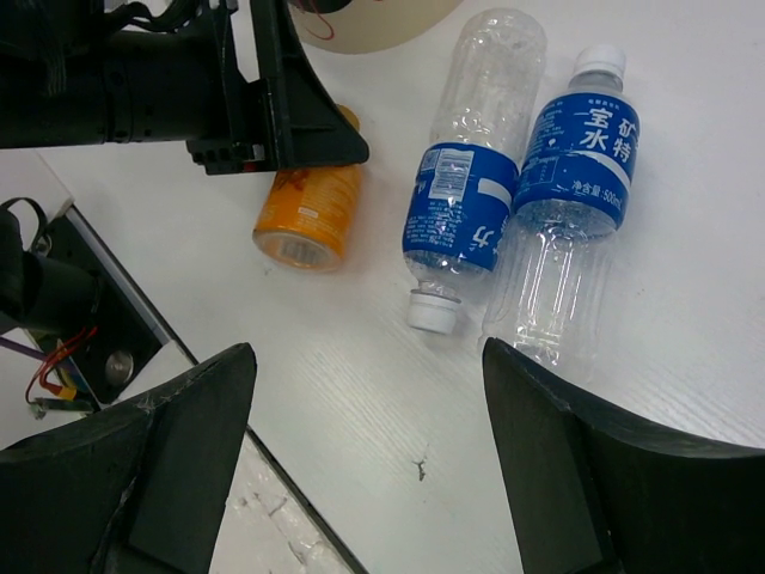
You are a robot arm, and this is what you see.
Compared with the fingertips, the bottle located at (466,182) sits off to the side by 5.4 cm to the right.
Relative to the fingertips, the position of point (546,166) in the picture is higher.
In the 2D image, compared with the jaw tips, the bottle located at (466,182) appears higher.
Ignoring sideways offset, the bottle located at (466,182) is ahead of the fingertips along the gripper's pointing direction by 14.3 cm.
